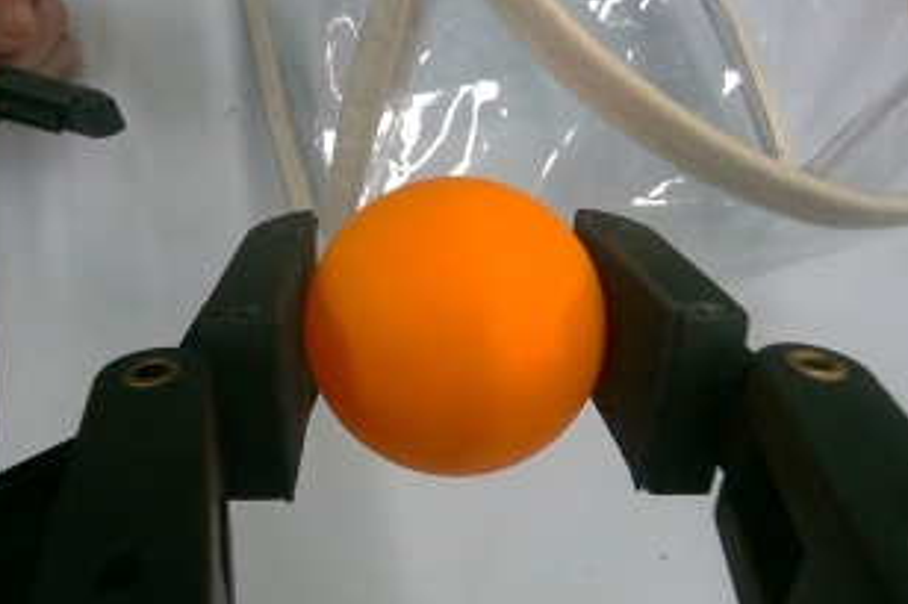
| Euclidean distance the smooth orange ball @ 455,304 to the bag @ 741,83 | 31.4 centimetres. |
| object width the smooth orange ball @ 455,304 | 4.3 centimetres. |
